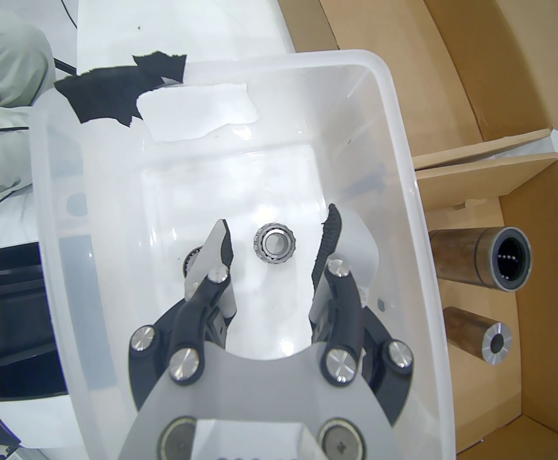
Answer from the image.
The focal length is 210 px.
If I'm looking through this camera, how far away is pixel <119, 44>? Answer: 19.8cm
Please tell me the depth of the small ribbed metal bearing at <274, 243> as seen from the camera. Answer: 19.2cm
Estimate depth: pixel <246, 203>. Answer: 19.8cm
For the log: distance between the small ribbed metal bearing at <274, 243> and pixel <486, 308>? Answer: 25.0cm
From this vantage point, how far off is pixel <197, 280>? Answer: 8.8cm
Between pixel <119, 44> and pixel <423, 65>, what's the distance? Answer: 33.5cm
